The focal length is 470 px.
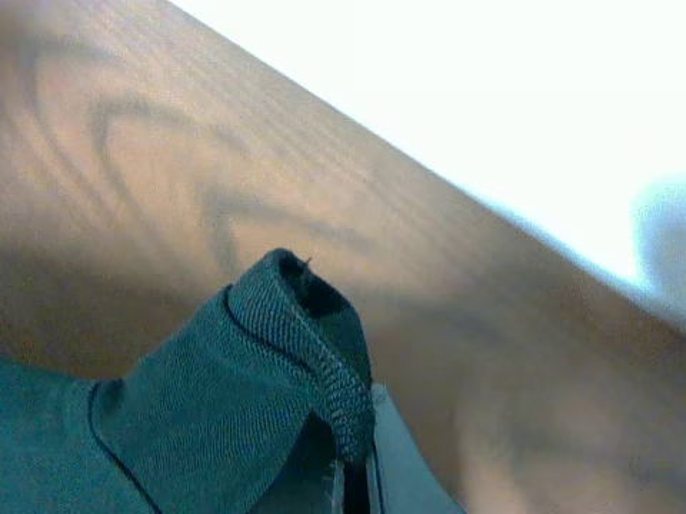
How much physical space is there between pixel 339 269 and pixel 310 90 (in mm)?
123

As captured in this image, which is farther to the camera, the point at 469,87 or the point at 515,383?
the point at 515,383

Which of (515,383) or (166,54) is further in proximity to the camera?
(166,54)

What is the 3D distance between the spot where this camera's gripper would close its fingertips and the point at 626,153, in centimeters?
14.9

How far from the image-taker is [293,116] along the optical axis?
297 millimetres

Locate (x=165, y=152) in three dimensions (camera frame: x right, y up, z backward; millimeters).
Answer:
(-112, 66, -293)

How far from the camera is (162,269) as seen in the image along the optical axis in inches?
10.39

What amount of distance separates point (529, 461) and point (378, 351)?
3.46 inches

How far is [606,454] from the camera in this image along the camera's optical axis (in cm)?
21.6

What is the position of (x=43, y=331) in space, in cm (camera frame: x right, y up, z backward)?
(-16.3, -4.1, -25.4)

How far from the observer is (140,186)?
0.934ft

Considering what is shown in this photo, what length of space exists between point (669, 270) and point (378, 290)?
0.14 meters

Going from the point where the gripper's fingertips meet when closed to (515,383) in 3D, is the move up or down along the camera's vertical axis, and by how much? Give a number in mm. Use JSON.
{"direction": "down", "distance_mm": 29}

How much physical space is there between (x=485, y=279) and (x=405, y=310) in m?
0.05

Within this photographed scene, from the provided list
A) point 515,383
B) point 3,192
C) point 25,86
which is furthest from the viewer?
point 25,86

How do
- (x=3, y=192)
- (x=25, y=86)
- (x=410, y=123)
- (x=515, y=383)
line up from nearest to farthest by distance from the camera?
(x=515, y=383) → (x=410, y=123) → (x=3, y=192) → (x=25, y=86)

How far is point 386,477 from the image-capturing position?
63mm

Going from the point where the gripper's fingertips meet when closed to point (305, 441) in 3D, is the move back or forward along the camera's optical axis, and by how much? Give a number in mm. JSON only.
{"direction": "back", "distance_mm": 22}

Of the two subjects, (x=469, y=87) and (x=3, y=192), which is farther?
(x=3, y=192)

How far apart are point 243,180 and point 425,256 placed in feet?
0.39

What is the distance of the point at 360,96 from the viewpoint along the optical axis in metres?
0.26

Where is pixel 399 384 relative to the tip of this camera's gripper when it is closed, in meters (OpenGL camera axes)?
(0.027, -0.030, -0.138)

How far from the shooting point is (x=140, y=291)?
0.851 feet

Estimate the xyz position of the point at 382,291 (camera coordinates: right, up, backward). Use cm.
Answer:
(2.1, -1.9, -25.1)

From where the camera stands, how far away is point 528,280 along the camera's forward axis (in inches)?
9.80

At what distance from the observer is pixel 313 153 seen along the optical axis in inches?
11.28

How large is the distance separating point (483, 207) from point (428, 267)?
0.162 ft
